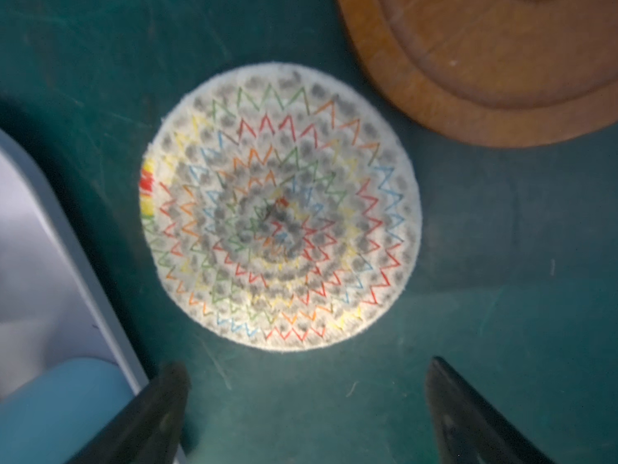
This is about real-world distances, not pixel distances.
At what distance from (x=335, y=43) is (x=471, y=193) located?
0.218ft

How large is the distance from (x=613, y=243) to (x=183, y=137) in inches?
6.17

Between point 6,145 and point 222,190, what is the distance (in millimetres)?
72

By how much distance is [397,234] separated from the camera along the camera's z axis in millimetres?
104

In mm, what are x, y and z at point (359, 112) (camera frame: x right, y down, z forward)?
(16, -36, 88)

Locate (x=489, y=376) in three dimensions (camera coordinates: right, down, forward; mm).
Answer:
(82, 61, 134)

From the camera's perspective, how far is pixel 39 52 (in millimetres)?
86

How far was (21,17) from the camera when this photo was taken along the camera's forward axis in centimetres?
8.2

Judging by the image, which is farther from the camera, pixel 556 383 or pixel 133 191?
pixel 556 383

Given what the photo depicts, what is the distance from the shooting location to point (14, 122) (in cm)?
9.5

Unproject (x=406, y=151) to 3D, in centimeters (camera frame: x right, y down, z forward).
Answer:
(3.3, -2.6, 9.5)

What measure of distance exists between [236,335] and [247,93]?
3.66 inches

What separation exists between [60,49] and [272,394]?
15.9cm

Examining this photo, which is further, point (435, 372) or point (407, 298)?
point (407, 298)

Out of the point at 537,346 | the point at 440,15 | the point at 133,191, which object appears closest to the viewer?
the point at 440,15

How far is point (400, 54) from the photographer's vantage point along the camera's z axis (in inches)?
3.14

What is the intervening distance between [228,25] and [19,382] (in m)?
0.202

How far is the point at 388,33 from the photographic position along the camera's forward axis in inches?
3.07

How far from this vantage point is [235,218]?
102 millimetres

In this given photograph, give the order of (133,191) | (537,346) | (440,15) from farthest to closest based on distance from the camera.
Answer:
(537,346) > (133,191) > (440,15)

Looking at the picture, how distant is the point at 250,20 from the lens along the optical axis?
81 mm

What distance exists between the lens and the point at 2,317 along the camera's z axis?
0.132 metres

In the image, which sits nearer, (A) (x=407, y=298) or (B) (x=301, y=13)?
(B) (x=301, y=13)
